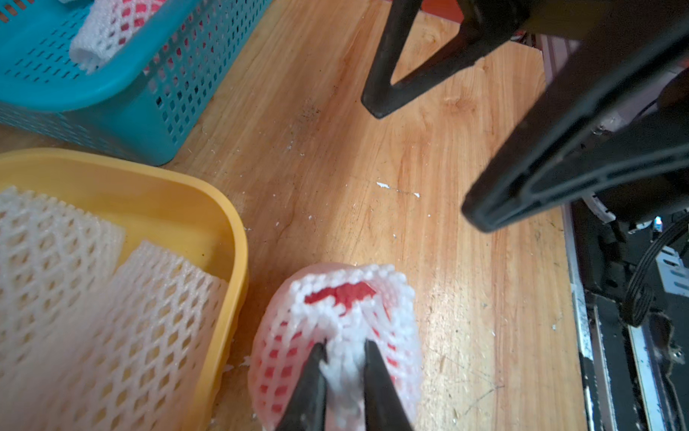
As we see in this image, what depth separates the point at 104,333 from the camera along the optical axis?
12.6cm

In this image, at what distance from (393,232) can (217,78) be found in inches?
8.55

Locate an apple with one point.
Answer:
[340,296]

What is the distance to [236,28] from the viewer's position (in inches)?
9.73

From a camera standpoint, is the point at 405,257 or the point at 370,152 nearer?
the point at 405,257

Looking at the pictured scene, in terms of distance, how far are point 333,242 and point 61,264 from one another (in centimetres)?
15.8

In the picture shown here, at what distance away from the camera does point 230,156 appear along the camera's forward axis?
0.229 meters

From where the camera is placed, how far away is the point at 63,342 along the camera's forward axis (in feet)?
0.407

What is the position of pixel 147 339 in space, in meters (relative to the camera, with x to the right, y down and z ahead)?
(-0.099, 0.058, 0.128)

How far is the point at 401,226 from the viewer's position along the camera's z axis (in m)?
0.224

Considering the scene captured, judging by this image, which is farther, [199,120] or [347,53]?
[347,53]

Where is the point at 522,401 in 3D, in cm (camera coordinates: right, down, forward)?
(12.7, 12.3, 18.2)

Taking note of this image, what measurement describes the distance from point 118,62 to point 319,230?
15.1cm

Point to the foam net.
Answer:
(393,305)

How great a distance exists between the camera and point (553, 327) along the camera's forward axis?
8.12 inches

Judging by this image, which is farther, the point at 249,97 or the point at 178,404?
the point at 249,97

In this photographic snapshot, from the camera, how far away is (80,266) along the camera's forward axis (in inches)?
5.38

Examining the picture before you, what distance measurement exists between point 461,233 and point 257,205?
18.2 centimetres

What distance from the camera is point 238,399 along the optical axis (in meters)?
0.161
